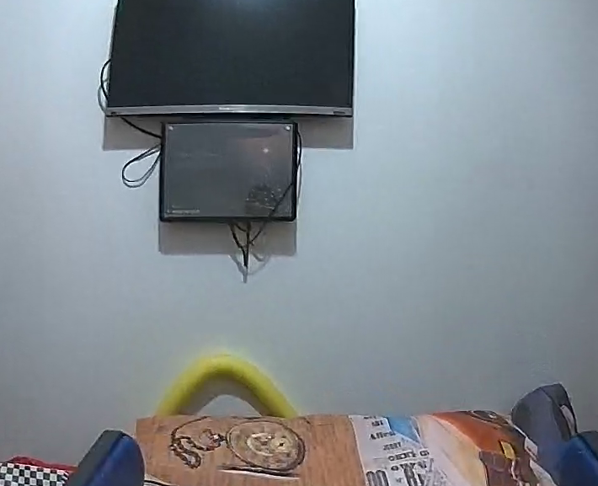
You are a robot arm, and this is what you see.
In this photo, of point (98, 118) and point (305, 436), the more distant one is point (98, 118).
The distance from the camera to point (528, 404) comes out to 1.55 metres.
The range from the camera to point (461, 415) is 0.87 metres.
From the viewpoint of this photo, point (540, 295) is 1.67 metres away.
In camera coordinates, point (435, 220) has a depth of 1.60 metres.
